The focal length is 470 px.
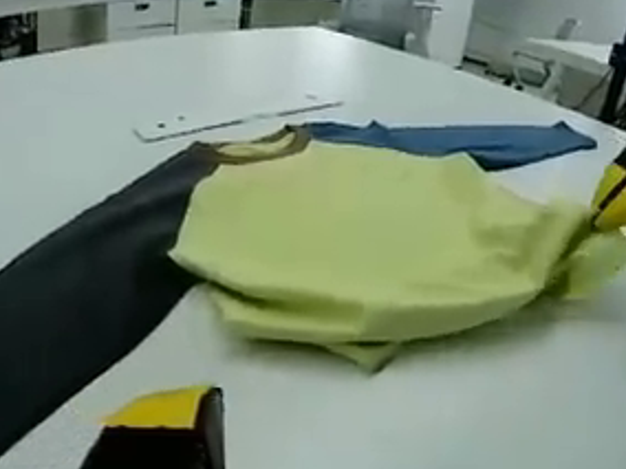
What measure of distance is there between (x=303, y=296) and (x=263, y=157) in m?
0.218

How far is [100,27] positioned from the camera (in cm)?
204.0

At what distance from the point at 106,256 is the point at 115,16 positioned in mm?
2136

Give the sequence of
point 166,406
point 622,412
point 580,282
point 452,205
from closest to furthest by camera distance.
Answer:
point 166,406 → point 622,412 → point 580,282 → point 452,205

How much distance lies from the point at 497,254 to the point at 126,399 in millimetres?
248

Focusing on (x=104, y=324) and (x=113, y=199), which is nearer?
(x=104, y=324)

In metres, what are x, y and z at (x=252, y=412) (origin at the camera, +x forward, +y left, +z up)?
(0.214, 0.033, -0.086)

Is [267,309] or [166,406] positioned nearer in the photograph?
[166,406]

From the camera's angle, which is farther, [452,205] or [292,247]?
[452,205]

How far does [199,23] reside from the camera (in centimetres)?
227.6

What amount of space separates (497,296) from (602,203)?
107mm

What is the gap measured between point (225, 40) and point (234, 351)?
890 millimetres

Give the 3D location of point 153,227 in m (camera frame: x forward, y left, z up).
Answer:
(0.329, 0.119, 0.003)

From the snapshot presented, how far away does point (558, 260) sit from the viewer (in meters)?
0.280

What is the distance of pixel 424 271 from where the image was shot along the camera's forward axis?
11.57 inches

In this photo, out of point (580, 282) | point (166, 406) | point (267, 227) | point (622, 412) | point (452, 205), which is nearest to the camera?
point (166, 406)

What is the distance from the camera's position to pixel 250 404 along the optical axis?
0.219 m

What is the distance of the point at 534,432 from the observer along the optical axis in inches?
7.97

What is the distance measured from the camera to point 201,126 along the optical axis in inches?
20.29

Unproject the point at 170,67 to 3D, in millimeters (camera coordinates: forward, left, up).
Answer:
(746, 259, 277)

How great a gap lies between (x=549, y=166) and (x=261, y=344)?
0.431 m

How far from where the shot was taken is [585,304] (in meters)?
0.290

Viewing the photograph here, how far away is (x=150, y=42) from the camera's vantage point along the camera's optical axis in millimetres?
912
